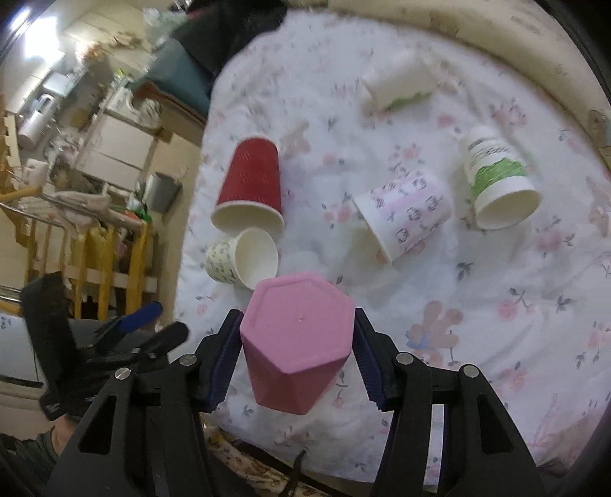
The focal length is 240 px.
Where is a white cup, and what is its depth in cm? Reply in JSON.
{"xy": [244, 259], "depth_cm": 24.8}
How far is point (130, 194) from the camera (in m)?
1.932
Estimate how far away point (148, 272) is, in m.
1.437
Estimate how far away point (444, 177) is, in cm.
20.1
